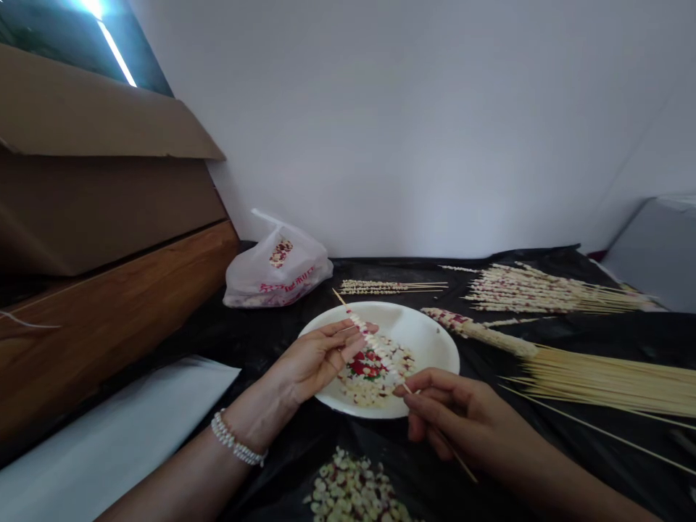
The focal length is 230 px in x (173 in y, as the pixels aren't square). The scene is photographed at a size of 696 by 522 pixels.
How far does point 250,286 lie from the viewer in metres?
0.44

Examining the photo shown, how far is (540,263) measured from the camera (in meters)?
0.59

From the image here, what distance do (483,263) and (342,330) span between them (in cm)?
49.2

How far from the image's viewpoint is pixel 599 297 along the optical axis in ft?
1.41

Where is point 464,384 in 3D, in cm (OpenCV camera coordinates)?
(10.1, 14.2, 19.8)

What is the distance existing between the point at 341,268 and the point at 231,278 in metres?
0.29

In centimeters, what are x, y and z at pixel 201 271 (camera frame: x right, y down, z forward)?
(-34.2, 3.2, 51.3)

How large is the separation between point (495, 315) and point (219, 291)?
0.62 m

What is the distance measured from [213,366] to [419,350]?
31.6cm

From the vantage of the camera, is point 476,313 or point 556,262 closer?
point 476,313

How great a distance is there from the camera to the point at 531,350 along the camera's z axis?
31.8 cm

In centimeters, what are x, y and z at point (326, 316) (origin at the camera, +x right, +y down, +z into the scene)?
(-3.6, 12.3, 37.1)

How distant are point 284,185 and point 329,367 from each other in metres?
0.57

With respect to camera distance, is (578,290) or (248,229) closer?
(578,290)

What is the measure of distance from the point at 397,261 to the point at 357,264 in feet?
0.38

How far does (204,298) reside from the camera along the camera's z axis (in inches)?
20.53

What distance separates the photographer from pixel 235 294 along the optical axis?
0.46 metres

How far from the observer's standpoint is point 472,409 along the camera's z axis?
0.18m

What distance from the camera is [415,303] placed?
48.0 cm

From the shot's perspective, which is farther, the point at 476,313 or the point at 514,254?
the point at 514,254

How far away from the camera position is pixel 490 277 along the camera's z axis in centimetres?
52.9
